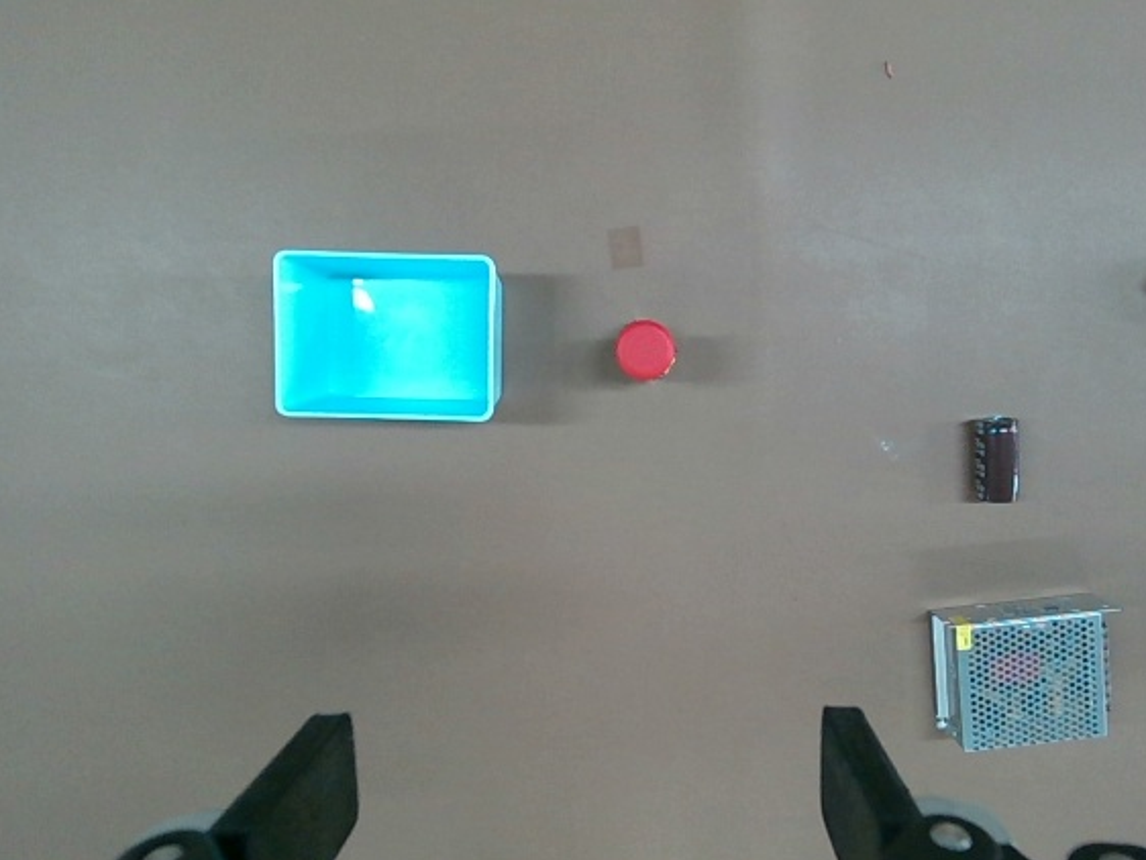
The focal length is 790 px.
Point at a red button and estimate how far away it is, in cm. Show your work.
Pixel: (647, 351)
Edges: (646, 318), (646, 382)
Size in pixels = 382 - 318 = 64 px
True size ≈ 4.1 cm
Depth = focal length × true size / size in pixels = 790 × 4.1 / 64 = 50.6 cm
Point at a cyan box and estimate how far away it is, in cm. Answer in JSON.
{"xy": [494, 339], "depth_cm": 52.5}
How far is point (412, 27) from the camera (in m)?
0.563
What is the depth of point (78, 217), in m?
0.572
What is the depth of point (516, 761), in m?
0.617
